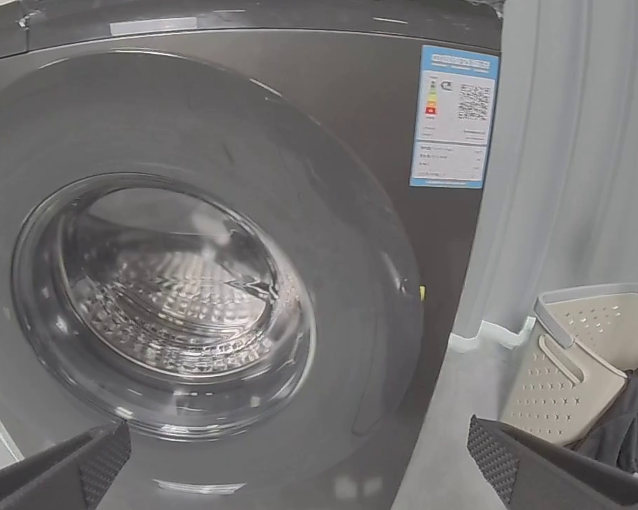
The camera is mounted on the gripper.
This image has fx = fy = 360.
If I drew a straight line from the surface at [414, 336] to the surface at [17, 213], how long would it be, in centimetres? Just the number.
35.7
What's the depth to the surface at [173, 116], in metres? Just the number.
0.220
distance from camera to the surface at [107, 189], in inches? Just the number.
10.7
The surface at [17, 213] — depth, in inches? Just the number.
9.7
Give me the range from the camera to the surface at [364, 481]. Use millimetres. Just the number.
467
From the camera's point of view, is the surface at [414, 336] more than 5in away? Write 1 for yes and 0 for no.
1
